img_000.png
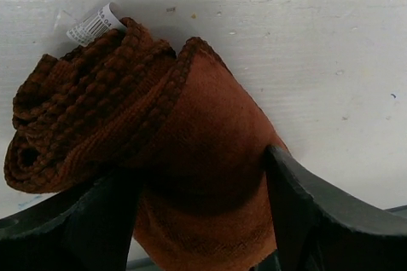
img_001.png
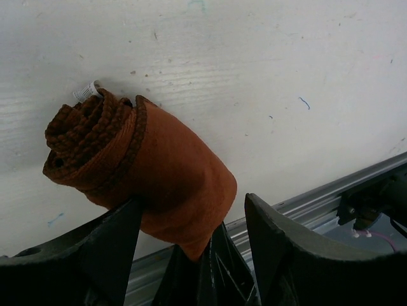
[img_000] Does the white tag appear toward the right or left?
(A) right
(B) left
B
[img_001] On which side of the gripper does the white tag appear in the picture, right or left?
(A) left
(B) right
A
